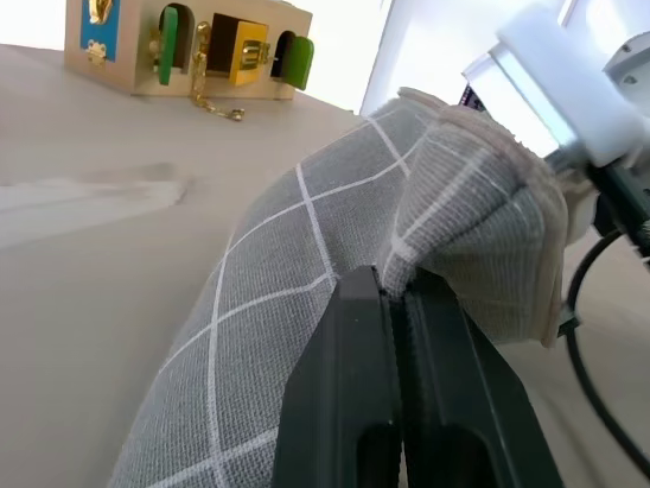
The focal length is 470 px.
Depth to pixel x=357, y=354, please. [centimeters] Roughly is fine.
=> 7 centimeters
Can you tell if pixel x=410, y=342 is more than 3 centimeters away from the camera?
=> yes
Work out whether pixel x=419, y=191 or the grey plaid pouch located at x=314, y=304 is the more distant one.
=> the grey plaid pouch located at x=314, y=304
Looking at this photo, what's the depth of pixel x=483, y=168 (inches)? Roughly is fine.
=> 3 inches
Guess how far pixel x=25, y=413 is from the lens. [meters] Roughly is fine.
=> 0.15 meters
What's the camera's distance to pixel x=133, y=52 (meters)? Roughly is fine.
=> 0.44 meters
